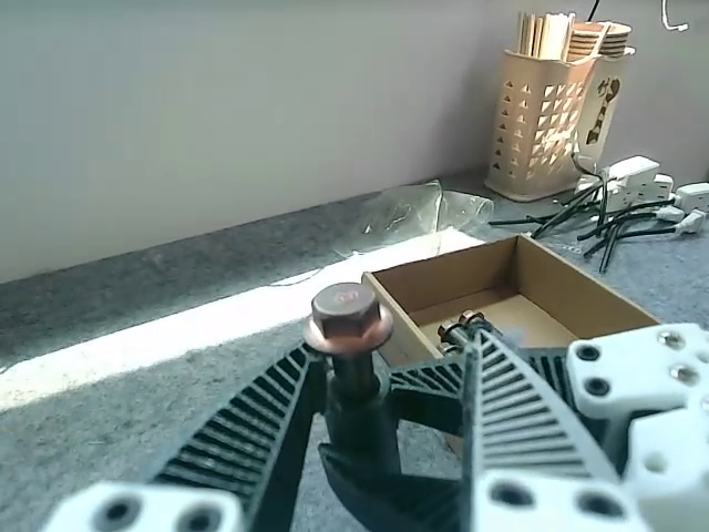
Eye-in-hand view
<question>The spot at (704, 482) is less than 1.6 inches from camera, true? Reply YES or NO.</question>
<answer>NO</answer>
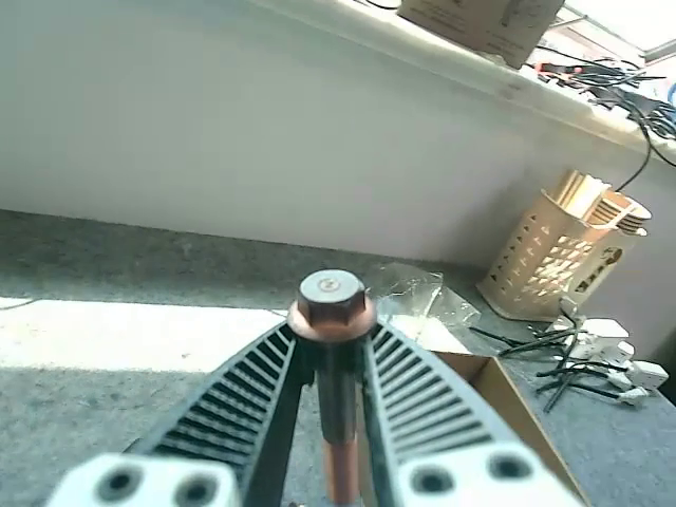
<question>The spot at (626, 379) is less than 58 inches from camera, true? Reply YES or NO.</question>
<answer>YES</answer>
